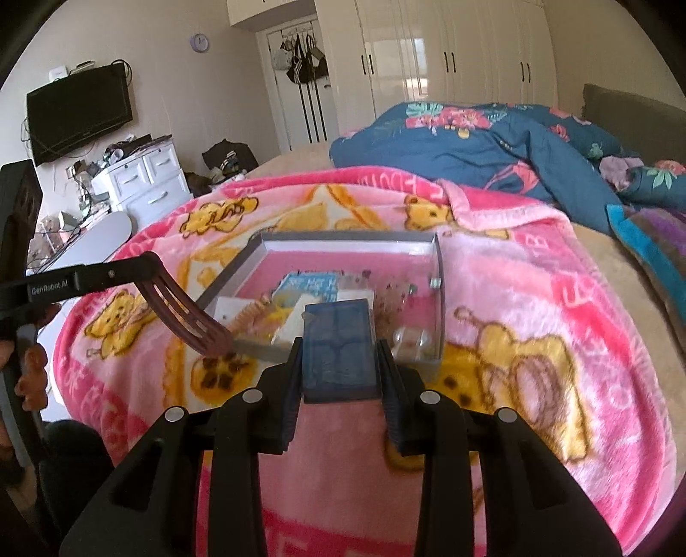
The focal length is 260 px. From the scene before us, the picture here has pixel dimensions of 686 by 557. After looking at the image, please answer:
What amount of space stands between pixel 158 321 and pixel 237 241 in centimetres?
23.6

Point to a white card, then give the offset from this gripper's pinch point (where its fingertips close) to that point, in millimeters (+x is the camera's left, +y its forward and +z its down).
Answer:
(229,312), offset (150, 199, 5)

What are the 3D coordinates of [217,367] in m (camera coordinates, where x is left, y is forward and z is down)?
(0.144, 0.271, 0.100)

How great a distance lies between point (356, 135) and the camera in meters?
0.722

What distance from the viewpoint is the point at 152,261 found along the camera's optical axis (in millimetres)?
165

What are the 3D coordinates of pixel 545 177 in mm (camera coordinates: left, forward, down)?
(-465, 430, -237)

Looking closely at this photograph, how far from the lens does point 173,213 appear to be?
0.641m

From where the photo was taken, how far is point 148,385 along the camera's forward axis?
9.70 inches

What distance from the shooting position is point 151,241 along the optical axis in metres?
0.549

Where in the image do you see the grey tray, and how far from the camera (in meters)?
(439,274), 0.313 meters

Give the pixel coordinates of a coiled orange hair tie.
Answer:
[251, 319]

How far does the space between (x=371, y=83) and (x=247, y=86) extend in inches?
57.15

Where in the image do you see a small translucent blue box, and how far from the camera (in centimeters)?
(337, 347), 10.5 centimeters

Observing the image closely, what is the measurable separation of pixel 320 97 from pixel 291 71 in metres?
0.543

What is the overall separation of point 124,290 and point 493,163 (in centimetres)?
88.9

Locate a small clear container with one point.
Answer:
(411, 338)

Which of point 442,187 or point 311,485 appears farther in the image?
point 442,187

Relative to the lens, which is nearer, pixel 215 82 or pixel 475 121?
pixel 475 121

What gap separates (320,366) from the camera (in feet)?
0.334

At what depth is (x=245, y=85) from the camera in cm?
225.5

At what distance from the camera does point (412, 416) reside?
6.9 centimetres

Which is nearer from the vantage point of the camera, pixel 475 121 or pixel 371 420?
pixel 371 420
